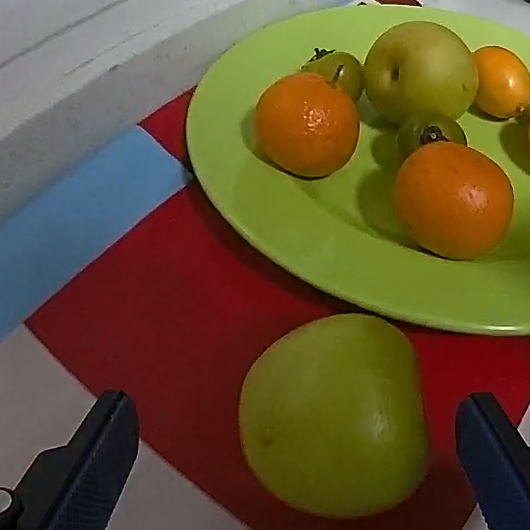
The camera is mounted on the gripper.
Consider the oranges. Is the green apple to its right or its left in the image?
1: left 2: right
1: left
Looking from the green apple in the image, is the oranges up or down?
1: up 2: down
1: up
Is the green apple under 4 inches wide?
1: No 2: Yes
2: Yes
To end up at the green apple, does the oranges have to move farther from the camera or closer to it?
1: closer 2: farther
1: closer
